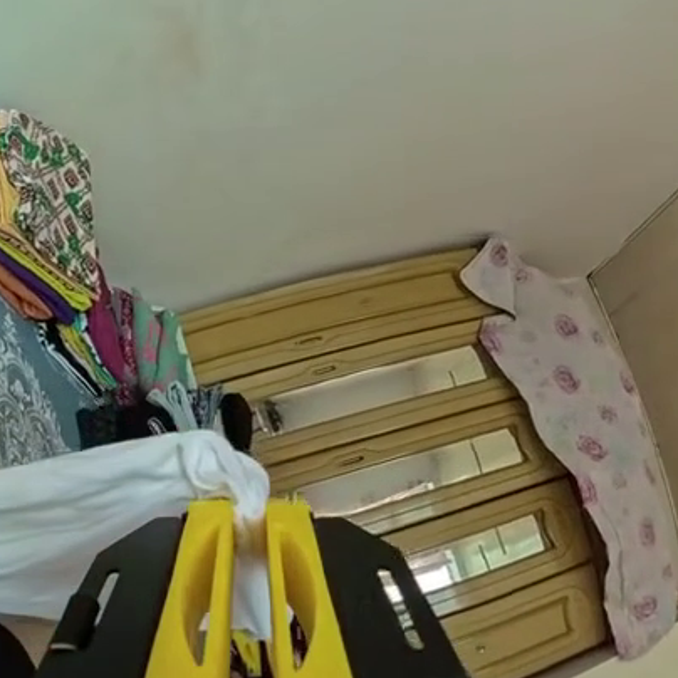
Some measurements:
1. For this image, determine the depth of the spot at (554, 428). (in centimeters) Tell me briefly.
Its depth is about 168 cm.
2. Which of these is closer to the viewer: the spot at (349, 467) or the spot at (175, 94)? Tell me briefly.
The spot at (175, 94), it seems.
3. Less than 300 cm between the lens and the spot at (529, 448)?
yes
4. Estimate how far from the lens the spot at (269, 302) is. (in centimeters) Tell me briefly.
That's 181 cm.
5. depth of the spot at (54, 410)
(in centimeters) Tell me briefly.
Estimated at 77 cm.
